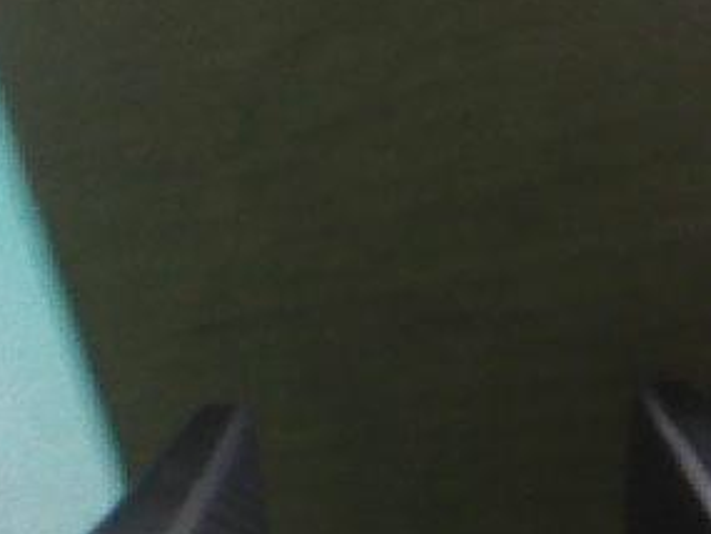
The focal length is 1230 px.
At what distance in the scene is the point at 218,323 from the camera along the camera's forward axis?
0.514 feet

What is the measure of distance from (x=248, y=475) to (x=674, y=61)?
5.4 centimetres

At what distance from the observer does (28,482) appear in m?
0.581

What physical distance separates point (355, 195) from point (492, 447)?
3.1 cm

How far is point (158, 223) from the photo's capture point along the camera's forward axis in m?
0.158

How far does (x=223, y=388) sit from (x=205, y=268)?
0.052ft

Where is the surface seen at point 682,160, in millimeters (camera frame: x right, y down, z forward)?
(30, -10, 112)

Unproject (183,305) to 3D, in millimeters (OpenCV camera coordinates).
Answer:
(-22, 5, 160)

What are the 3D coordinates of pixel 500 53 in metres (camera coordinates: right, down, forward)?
(0.014, -0.021, 0.120)

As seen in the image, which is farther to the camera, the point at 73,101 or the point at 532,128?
the point at 73,101

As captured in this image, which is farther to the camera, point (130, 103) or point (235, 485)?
point (130, 103)

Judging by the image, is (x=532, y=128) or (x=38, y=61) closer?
(x=532, y=128)

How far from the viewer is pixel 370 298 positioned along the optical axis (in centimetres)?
14.0

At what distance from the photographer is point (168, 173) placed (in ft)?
0.506

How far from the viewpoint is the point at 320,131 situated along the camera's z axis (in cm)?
13.7

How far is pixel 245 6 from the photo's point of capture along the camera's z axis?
0.138m

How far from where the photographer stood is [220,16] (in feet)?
0.463

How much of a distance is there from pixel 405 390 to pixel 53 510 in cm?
46.7

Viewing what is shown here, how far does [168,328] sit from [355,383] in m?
0.030

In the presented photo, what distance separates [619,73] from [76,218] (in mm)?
83

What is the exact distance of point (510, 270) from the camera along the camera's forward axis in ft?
0.419
